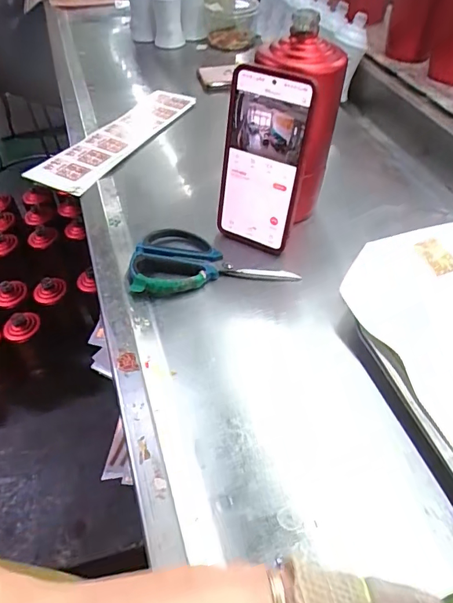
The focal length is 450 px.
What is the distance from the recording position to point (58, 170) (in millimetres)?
571

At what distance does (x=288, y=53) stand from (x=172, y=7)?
67.4 centimetres

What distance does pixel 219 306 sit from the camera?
431 mm

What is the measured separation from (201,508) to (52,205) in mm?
1128

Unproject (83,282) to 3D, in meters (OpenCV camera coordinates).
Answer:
(-0.329, -0.043, 1.045)

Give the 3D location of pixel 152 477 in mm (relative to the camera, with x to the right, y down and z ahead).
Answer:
(-52, 123, 315)

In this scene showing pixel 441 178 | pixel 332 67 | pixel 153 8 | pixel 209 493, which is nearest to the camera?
pixel 209 493

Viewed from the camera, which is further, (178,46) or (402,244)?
(178,46)

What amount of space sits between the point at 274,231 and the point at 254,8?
0.716 meters

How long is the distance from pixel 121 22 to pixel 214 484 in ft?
3.844

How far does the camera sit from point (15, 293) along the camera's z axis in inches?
41.01

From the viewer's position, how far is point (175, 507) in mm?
302

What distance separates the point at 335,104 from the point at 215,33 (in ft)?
2.302

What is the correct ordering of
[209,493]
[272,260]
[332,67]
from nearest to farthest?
[209,493] → [332,67] → [272,260]

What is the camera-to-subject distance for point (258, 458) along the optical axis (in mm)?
329

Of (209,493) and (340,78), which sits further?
(340,78)

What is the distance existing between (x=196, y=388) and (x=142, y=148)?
0.427 meters

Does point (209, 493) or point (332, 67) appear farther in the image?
point (332, 67)

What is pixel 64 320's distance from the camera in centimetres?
112.5

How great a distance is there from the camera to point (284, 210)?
45.2 centimetres

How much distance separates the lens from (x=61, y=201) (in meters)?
1.237

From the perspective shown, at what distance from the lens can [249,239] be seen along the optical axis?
48.2 centimetres

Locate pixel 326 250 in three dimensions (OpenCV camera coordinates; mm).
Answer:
(107, -54, 483)
